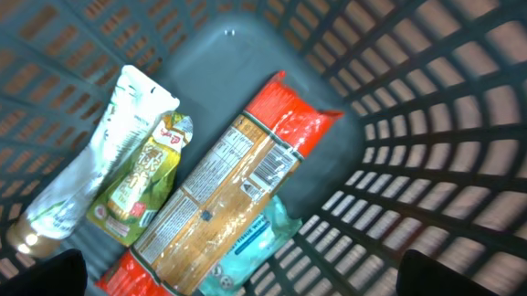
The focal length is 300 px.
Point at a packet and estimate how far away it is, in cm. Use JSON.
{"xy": [124, 207], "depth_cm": 28.1}
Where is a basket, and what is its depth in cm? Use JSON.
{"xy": [409, 182], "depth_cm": 23.5}
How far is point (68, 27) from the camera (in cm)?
19.1
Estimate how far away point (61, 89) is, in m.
0.23
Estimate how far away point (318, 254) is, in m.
0.26
